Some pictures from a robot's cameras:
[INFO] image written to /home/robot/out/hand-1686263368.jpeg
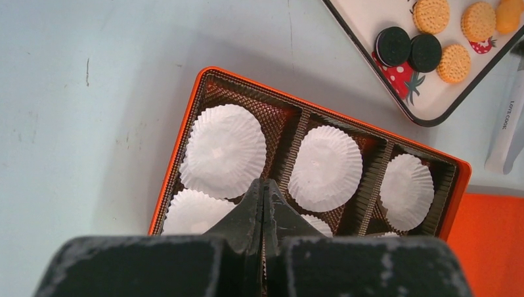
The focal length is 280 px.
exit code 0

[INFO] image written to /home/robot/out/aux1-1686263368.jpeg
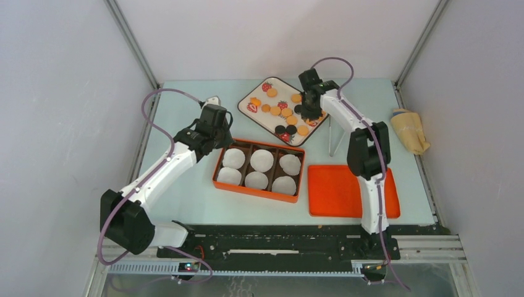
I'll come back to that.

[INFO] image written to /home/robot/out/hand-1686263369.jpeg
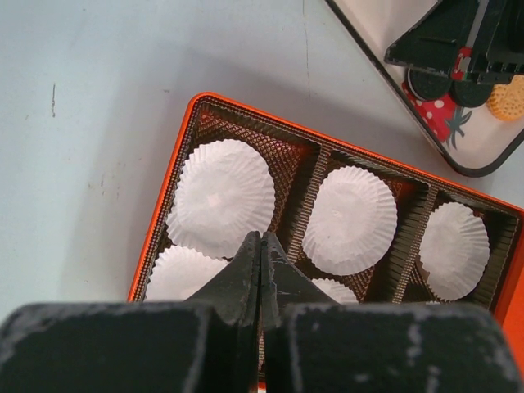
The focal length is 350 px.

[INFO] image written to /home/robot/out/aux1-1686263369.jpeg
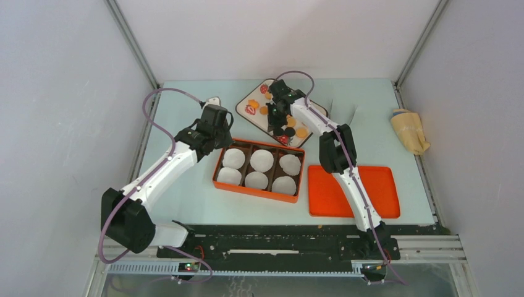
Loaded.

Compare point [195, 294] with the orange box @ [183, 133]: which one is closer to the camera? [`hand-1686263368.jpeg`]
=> point [195, 294]
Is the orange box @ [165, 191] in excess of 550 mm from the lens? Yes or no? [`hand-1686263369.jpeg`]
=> No
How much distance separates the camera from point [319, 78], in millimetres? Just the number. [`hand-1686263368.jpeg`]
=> 321
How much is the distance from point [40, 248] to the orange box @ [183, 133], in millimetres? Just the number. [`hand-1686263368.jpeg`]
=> 179
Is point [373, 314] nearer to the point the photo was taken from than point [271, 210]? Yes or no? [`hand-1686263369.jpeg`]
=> Yes
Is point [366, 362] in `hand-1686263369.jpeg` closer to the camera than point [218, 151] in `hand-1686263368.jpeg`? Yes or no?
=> Yes
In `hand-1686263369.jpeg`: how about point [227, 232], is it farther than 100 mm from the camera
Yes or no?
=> Yes
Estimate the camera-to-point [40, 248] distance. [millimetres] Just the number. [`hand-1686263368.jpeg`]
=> 270
